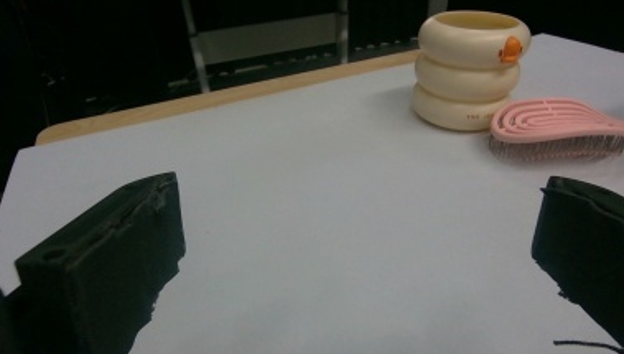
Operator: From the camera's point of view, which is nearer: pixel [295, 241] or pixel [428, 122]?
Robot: Pixel [295, 241].
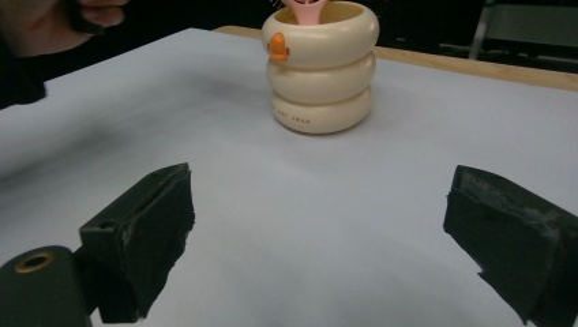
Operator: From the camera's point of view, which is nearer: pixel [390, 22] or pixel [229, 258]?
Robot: Pixel [229, 258].
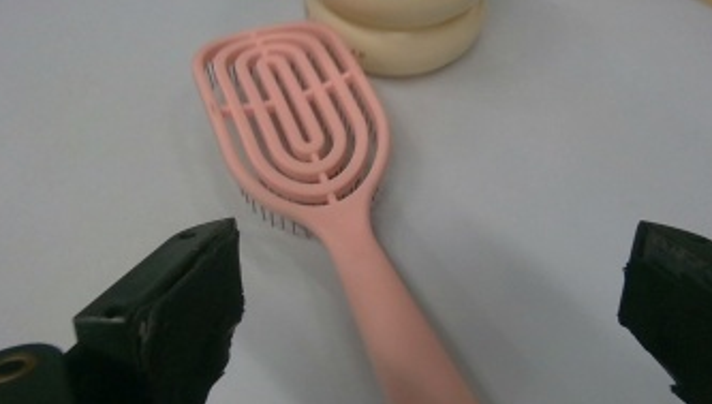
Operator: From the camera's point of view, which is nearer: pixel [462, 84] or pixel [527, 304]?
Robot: Pixel [527, 304].
